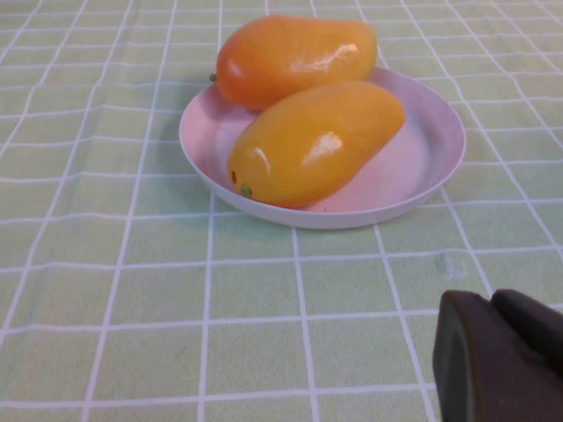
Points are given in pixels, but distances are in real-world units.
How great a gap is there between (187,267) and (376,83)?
0.220m

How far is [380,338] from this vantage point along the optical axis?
0.833ft

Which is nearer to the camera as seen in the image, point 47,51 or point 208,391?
point 208,391

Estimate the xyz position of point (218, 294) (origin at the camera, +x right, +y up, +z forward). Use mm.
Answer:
(-31, -40, 275)

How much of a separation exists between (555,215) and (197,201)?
0.707ft

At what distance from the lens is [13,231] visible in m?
0.313

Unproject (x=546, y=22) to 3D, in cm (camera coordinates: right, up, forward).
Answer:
(26.8, 19.6, 53.3)

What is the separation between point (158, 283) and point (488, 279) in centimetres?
17.4

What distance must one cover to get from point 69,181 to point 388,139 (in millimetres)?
207

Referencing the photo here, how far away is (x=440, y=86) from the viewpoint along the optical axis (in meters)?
0.439

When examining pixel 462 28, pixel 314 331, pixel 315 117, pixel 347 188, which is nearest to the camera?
pixel 314 331

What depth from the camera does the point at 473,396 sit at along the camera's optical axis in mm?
71

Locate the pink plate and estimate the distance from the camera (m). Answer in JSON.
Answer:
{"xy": [423, 167], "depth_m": 0.351}

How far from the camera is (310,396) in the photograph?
0.761 ft

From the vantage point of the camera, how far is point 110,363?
24.6 cm

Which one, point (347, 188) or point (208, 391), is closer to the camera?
point (208, 391)

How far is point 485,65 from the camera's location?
18.31 inches

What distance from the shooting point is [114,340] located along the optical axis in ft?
0.837
